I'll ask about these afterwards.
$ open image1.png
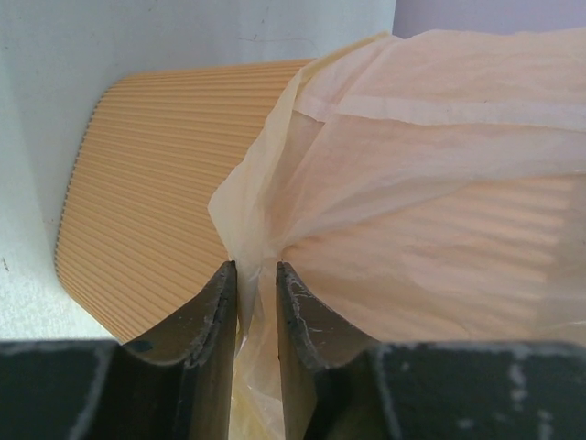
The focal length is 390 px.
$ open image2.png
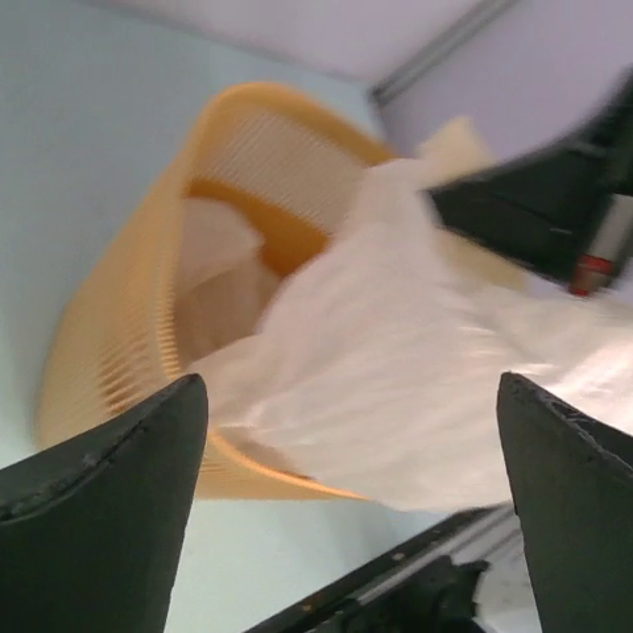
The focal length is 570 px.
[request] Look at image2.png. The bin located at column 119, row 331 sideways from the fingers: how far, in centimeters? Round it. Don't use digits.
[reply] left by thirteen centimetres
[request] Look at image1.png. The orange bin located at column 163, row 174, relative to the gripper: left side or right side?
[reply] left
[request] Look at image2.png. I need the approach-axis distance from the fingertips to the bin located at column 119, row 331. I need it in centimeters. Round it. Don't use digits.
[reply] eleven centimetres
